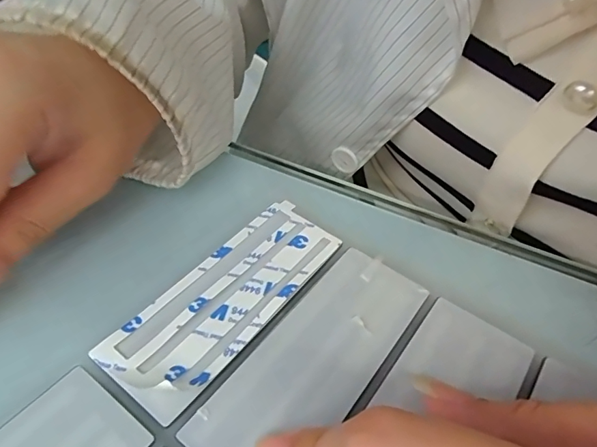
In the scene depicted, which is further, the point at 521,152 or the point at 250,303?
the point at 521,152

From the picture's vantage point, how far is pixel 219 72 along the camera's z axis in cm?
23.1

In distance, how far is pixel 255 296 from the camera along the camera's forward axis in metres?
0.163

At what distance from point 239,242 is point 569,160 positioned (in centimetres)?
14.2

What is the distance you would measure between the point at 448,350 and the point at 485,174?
0.328 ft

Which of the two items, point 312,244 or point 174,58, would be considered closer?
point 312,244

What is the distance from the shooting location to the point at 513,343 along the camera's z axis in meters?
0.154

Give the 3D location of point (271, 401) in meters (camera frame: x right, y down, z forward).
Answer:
(-0.008, 0.054, 0.137)

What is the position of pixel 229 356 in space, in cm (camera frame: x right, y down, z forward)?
(-2.2, 4.3, 14.6)

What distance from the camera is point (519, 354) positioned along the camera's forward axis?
151mm

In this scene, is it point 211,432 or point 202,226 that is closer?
point 211,432

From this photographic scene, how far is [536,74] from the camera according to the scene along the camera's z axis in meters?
0.198

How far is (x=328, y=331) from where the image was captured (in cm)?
15.5

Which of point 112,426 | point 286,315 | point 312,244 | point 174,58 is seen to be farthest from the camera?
point 174,58

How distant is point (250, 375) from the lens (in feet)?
0.466

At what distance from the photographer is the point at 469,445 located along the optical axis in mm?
83

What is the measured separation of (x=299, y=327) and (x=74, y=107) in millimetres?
107

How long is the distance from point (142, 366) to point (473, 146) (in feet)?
0.565

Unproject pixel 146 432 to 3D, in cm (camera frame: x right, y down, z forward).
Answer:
(-4.3, 5.9, 12.8)

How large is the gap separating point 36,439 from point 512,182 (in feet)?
0.666

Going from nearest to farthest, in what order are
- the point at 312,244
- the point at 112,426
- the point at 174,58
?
the point at 112,426 → the point at 312,244 → the point at 174,58

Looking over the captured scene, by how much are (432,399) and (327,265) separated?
0.064 meters

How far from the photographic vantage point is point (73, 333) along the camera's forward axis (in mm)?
160
